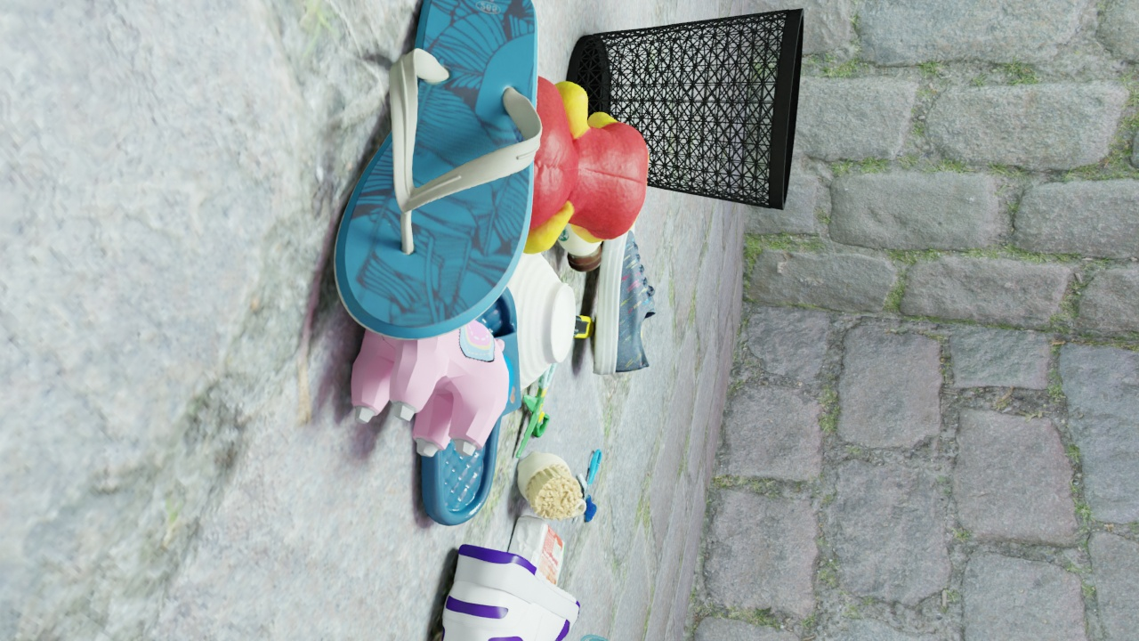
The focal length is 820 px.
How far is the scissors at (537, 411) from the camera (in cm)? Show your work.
Edges: (554, 364), (515, 457)
Real size across the line of sight ≈ 10.9 cm
Size in pixels = √((554 − 515)² + (457 − 364)²) = 101 px
Depth = focal length × real size ÷ size in pixels = 820 × 10.9 ÷ 101 = 88.5 cm
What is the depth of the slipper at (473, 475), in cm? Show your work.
Edges: (511, 294), (434, 521)
Real size across the line of sight ≈ 19.4 cm
Size in pixels = √((511 − 434)² + (521 − 294)²) = 240 px
Depth = focal length × real size ÷ size in pixels = 820 × 19.4 ÷ 240 = 66.3 cm
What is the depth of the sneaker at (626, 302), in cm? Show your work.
Edges: (628, 230), (625, 372)
Real size across the line of sight ≈ 18.8 cm
Size in pixels = √((628 − 625)² + (372 − 230)²) = 142 px
Depth = focal length × real size ÷ size in pixels = 820 × 18.8 ÷ 142 = 108.6 cm
